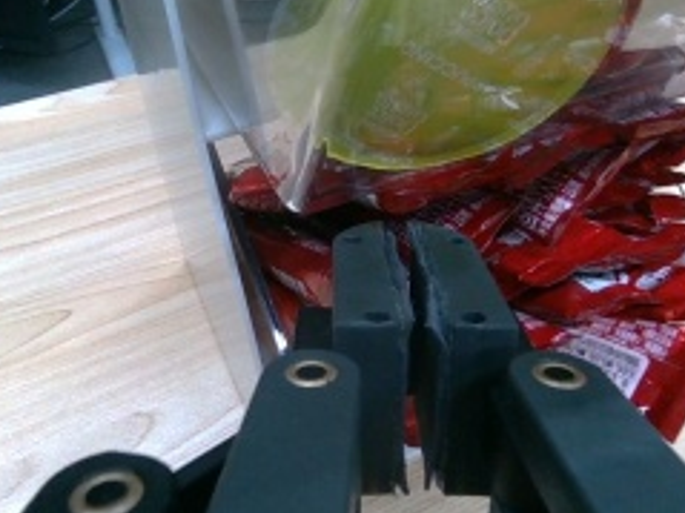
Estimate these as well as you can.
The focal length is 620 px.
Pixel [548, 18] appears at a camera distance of 9.0 cm.
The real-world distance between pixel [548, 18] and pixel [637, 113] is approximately 5.1 cm.
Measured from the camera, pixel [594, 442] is 6.2 cm away.
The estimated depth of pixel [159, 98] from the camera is 17.5 cm.
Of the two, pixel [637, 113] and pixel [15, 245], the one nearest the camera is pixel [637, 113].
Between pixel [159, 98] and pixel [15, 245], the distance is 15.2 cm.
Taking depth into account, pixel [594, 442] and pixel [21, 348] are 24.0 cm apart.
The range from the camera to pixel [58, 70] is 157.5 cm.
